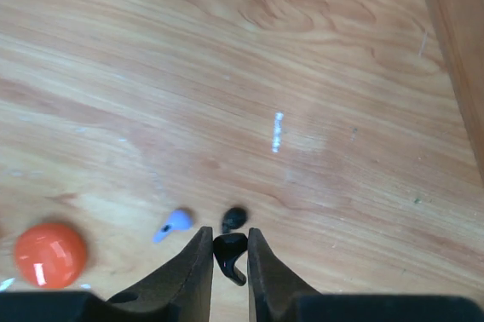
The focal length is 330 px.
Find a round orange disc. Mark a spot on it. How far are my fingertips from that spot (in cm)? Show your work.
Where the fingertips would meet: pixel (231, 237), depth ≈ 14.9 cm
Round orange disc: pixel (49, 250), depth ≈ 22.6 cm
Ahead = object depth − fingertip depth = 22.6 − 14.9 = 7.7 cm
Right of the fingertips ≈ -12.8 cm
Down from the fingertips ≈ 2.0 cm
Total distance = √(ahead² + right² + down²) = √(7.7² + (-12.8)² + 2.0²) = 15.1 cm
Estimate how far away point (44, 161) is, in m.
0.23
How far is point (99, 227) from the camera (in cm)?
24.3
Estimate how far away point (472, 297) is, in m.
0.25
